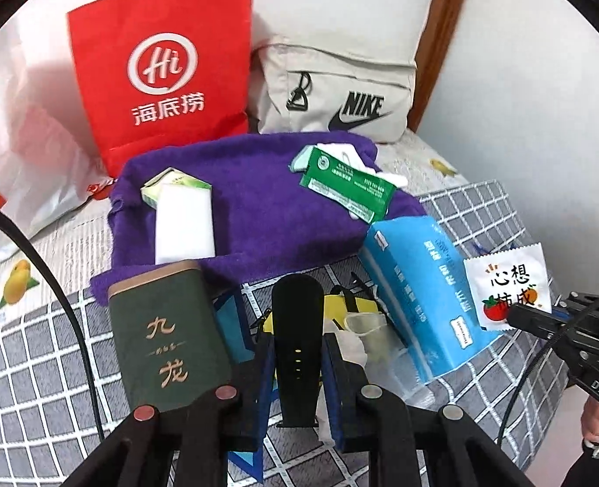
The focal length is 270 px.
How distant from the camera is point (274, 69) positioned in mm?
347

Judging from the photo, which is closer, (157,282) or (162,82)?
(157,282)

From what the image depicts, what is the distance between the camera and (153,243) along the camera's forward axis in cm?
26.1

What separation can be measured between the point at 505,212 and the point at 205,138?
545 millimetres

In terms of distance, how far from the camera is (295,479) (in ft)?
0.478

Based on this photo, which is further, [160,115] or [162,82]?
[160,115]

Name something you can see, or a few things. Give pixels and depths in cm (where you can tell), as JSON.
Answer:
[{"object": "Nike bag", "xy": [336, 91], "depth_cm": 37.5}, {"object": "purple towel", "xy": [266, 218], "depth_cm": 30.6}, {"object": "white sponge", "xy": [185, 223], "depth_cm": 22.7}, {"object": "checked bedspread", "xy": [39, 385]}, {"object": "dark green tin", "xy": [168, 337], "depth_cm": 15.1}, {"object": "black watch strap", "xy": [297, 319], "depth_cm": 11.4}]

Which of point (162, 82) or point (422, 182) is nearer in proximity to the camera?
point (162, 82)

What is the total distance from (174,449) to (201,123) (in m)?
0.374

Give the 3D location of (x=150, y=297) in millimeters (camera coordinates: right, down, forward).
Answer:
(-105, 35, 166)

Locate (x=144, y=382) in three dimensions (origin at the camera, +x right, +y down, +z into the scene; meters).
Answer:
(-0.096, 0.083, 0.130)

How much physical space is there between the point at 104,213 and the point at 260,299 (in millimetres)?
244

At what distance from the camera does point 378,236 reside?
9.88 inches

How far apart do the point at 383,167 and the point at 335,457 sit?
415mm

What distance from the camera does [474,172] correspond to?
0.580 meters

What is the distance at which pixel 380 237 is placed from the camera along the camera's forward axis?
0.248m

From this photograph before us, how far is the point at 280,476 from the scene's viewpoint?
14.6 cm

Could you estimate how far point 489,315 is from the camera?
0.534 feet
